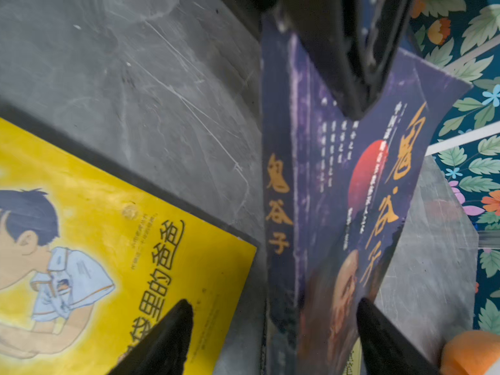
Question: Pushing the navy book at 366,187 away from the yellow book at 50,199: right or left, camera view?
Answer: Right.

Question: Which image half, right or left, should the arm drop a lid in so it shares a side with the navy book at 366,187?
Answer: Right.

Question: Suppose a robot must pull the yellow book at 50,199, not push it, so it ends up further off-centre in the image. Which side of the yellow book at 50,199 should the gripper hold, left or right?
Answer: Left.

